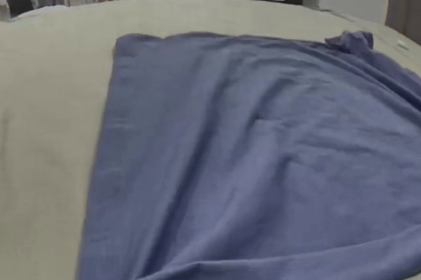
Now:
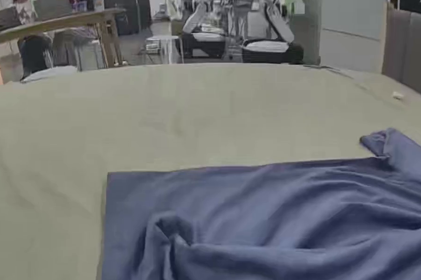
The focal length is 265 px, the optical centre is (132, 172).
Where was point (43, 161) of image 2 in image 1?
[25, 78]
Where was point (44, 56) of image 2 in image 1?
[32, 2]
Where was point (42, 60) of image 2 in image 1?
[29, 6]
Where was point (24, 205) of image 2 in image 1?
[2, 118]
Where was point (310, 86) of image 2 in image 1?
[311, 22]
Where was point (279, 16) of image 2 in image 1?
out of view
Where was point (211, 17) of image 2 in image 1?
out of view
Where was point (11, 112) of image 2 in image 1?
out of view
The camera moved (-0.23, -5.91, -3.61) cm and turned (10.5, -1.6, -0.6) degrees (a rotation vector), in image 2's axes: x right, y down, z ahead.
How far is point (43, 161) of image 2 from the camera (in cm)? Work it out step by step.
Match in image 1: (25, 78)
Lens distortion: too large to triangulate
Estimated depth ~ 45.3 cm
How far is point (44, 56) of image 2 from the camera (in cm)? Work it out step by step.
Match in image 1: (32, 2)
Lens distortion: too large to triangulate
Estimated depth ~ 241.1 cm
